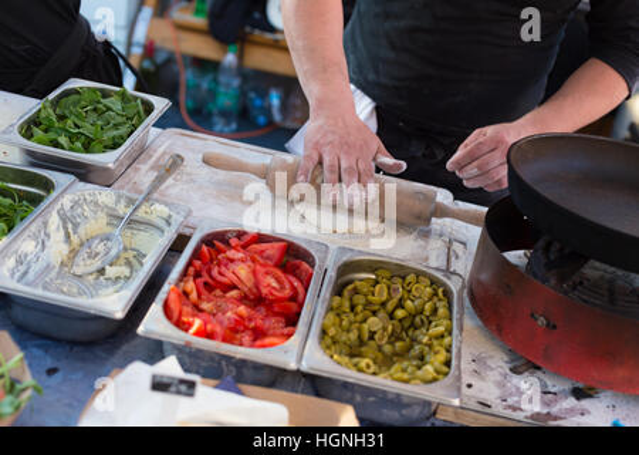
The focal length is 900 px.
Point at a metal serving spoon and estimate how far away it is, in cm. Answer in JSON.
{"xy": [112, 241], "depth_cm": 104.3}
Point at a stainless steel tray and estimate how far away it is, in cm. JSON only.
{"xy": [237, 351], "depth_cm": 90.6}
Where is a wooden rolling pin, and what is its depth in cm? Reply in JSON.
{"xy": [406, 192], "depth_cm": 117.1}
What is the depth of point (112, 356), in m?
0.970
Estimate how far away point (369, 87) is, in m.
1.358
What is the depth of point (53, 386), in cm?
92.2
